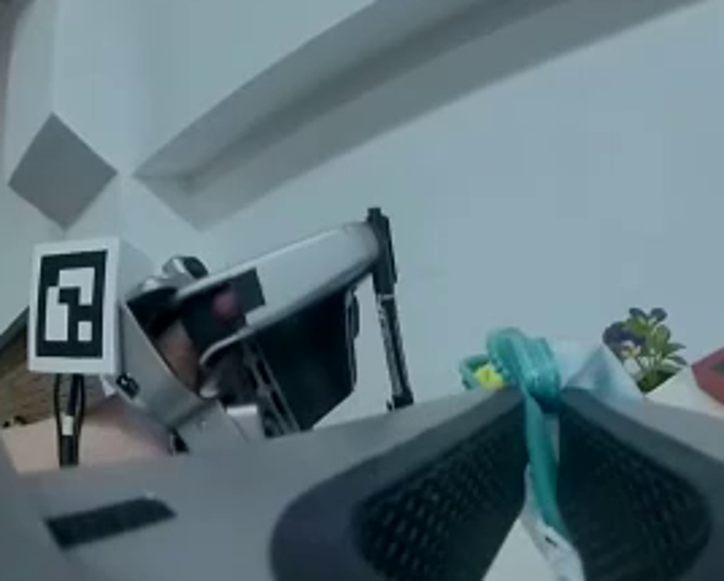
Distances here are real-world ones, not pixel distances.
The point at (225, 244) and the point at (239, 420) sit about 87 cm from each other.
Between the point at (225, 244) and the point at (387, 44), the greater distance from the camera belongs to the point at (225, 244).
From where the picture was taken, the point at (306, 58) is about 68 cm away.
